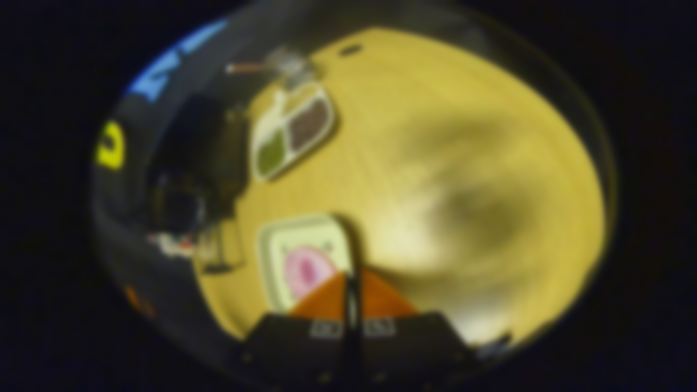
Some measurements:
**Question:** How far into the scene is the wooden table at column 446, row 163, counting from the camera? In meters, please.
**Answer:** The wooden table at column 446, row 163 is at a depth of 0.123 m.

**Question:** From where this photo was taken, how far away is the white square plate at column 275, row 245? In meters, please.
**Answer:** The depth at the white square plate at column 275, row 245 is 0.198 m.

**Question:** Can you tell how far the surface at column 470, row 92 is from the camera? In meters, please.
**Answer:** In camera coordinates, the surface at column 470, row 92 has a depth of 0.112 m.

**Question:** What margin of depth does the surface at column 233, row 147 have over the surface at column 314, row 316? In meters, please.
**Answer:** The depth gap between the surface at column 314, row 316 and the farther surface at column 233, row 147 is 0.192 m.

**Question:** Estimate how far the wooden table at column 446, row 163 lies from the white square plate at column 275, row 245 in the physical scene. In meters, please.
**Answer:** The white square plate at column 275, row 245 and the wooden table at column 446, row 163 are 0.213 m apart.

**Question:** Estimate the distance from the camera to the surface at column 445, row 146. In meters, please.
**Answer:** The surface at column 445, row 146 is at a depth of 0.125 m.

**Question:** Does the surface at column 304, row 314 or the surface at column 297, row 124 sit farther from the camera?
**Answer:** Of the surface at column 304, row 314 and the surface at column 297, row 124, the more remote from the camera is the surface at column 297, row 124.

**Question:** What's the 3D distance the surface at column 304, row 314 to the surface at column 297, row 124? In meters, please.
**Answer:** The direct distance between the surface at column 304, row 314 and the surface at column 297, row 124 works out to 0.234 m.

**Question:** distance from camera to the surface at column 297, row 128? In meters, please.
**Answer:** The surface at column 297, row 128 appears at a camera distance of 0.203 m.

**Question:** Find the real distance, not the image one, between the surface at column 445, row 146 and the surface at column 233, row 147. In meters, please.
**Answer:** Measured point to point, the surface at column 445, row 146 and the surface at column 233, row 147 are 0.341 m apart.

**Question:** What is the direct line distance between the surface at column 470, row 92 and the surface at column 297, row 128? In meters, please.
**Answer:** The Euclidean distance from the surface at column 470, row 92 to the surface at column 297, row 128 measures 0.215 m.

